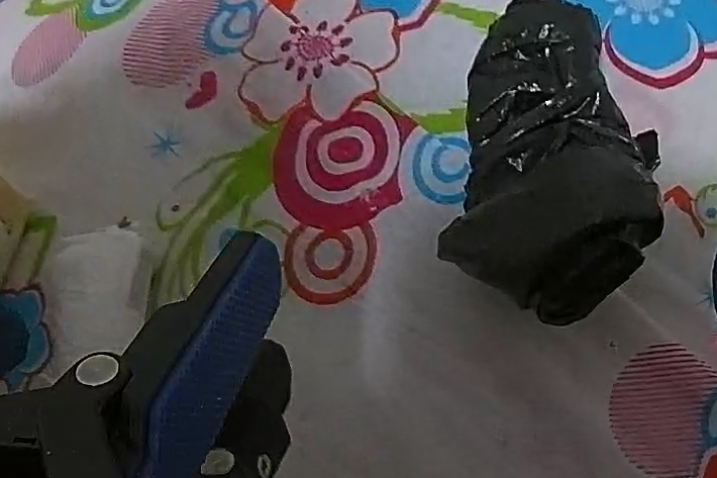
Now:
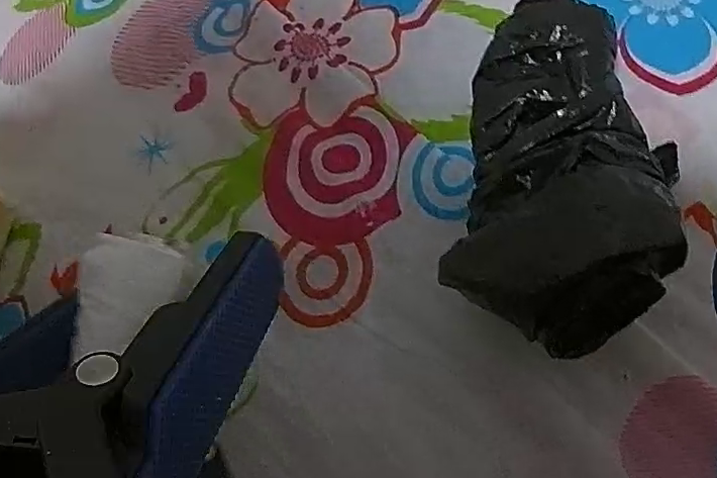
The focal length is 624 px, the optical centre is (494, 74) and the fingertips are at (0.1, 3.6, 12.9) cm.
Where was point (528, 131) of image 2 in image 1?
[519, 120]
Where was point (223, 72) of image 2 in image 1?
[232, 71]
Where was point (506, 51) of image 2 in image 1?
[499, 47]
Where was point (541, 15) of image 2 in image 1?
[531, 15]
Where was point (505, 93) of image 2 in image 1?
[498, 86]
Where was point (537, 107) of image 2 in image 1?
[527, 98]
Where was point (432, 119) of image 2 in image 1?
[430, 112]
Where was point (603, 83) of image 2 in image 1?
[588, 76]
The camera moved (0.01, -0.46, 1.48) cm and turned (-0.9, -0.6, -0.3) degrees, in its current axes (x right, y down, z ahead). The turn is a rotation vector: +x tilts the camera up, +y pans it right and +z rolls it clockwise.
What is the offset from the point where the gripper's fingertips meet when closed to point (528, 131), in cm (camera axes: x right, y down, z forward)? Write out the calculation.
Match in image 1: (519, 120)
Lens distortion: small
Corrected for the turn = (519, 120) rotated by (0.9, 0.6, 0.3) degrees = (525, 110)
Parallax in y = 110 - 131 = -21 px
Pixels from centre = 110 - 74 = 36 px
Depth = (focal length * move down - pixels from centre * move ahead) / parallax = (624 * (-0.46) - 36 * 1.48) / (-21) = (-287.04 - 53.28) / (-21) = -340.32 / (-21) = 16.2 cm
Right of the camera = (x - centre x) * depth / focal length = (528 - 494) * 16.2 / 624 = 0.9 cm
Down from the camera = (y - centre y) * depth / focal length = (131 - 74) * 16.2 / 624 = 1.5 cm
Offset = (right, down, depth) - fingertips = (0.9, 1.5, 16.2) - (0.1, 3.6, 12.9) = (0.8, -2.1, 3.3) cm
If I closed now, would that point be between the fingertips? no
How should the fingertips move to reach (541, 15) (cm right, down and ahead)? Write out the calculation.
Match in image 1: (531, 15)
Lens distortion: small
Corrected for the turn = (531, 15) rotated by (0.9, 0.6, 0.3) degrees = (538, 5)
Parallax in y = 5 - 15 = -10 px
Pixels from centre = 5 - 74 = -69 px
Depth = (focal length * move down - pixels from centre * move ahead) / parallax = (624 * (-0.46) - (-69) * 1.48) / (-10) = (-287.04 - (-102.12)) / (-10) = -184.92 / (-10) = 18.5 cm
Right of the camera = (x - centre x) * depth / focal length = (541 - 494) * 18.5 / 624 = 1.4 cm
Down from the camera = (y - centre y) * depth / focal length = (15 - 74) * 18.5 / 624 = -1.7 cm
Offset = (right, down, depth) - fingertips = (1.4, -1.7, 18.5) - (0.1, 3.6, 12.9) = (1.3, -5.3, 5.6) cm
If I closed now, would that point be between the fingertips? no
